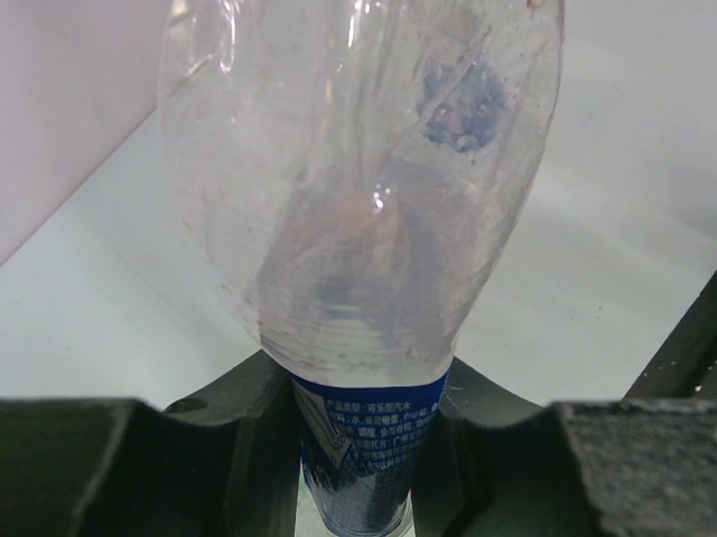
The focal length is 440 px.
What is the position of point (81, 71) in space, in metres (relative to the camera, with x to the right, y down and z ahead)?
(-0.368, -0.263, 0.567)

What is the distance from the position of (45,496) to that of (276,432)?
0.060 m

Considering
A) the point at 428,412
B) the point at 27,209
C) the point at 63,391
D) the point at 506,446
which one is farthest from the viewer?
the point at 27,209

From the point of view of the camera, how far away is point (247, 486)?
0.221 ft

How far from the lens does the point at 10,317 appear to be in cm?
58.6

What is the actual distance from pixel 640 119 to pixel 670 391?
0.275 m

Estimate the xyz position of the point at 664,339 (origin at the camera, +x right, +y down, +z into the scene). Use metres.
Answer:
(0.261, 0.058, 0.374)

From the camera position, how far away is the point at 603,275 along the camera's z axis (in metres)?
0.406

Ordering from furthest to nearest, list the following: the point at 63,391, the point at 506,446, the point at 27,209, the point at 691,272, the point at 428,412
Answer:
the point at 27,209 > the point at 63,391 > the point at 691,272 > the point at 428,412 > the point at 506,446

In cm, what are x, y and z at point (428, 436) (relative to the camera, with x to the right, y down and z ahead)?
(1.3, 3.3, 8.7)

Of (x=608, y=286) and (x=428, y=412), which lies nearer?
(x=428, y=412)

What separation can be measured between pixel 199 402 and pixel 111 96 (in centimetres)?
67.8

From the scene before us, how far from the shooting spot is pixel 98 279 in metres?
0.568

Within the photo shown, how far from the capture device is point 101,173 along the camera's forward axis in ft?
2.091

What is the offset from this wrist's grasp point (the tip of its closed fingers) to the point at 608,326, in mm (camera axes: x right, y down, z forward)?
(223, 31, 240)

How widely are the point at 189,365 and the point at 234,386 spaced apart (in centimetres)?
44.1

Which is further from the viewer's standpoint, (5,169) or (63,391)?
(5,169)

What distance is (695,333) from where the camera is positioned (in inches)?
14.57

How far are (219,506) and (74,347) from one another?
587 mm

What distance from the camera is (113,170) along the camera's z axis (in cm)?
63.4

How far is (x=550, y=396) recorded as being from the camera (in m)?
0.381

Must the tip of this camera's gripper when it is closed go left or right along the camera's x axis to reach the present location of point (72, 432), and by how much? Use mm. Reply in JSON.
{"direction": "left", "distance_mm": 21}

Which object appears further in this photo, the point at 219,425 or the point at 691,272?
the point at 691,272

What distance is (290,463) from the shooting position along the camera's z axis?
105 millimetres

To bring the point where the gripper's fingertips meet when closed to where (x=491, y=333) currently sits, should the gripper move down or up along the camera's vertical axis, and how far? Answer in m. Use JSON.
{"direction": "down", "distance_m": 0.041}

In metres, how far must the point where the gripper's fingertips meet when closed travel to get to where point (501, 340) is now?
0.295

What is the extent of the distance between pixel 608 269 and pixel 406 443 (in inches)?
15.37
